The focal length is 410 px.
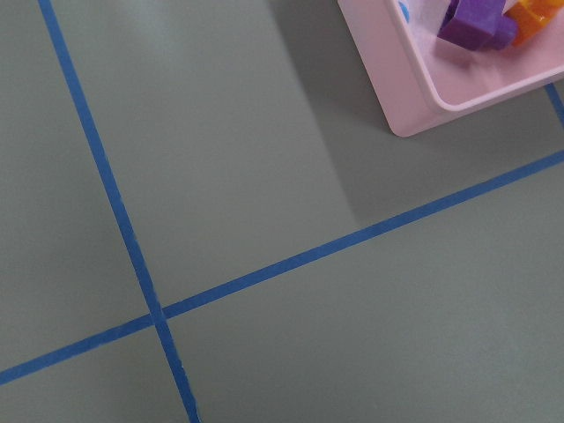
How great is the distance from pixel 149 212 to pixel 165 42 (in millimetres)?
149

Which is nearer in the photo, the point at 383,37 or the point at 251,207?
the point at 383,37

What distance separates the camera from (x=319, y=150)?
0.36 meters

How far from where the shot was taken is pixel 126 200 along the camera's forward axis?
0.34 m

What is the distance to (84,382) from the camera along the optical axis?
1.085ft

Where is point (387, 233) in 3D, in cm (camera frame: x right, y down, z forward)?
(9.1, 1.7, 35.7)

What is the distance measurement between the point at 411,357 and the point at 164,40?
347 millimetres

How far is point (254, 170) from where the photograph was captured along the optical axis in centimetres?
35.4

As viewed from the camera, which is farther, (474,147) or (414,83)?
(474,147)

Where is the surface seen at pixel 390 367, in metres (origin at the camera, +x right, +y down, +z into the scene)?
(0.092, 0.130, 0.348)

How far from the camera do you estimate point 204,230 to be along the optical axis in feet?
1.14

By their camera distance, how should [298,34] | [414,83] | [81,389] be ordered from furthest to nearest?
[298,34], [81,389], [414,83]

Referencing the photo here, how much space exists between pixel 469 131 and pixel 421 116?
0.333 feet

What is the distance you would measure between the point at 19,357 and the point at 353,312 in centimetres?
27.5

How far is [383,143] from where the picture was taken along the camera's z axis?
364mm

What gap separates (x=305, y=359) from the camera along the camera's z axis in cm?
34.4

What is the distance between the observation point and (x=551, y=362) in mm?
358

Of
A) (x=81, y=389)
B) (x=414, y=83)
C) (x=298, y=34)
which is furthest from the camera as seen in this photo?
(x=298, y=34)

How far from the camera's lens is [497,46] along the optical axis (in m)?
0.36

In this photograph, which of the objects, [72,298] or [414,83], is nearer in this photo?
[414,83]

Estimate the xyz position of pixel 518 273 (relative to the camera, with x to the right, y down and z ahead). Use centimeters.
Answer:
(20.9, 5.3, 36.2)

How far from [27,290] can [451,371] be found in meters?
0.36

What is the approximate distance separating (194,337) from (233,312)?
3.8cm
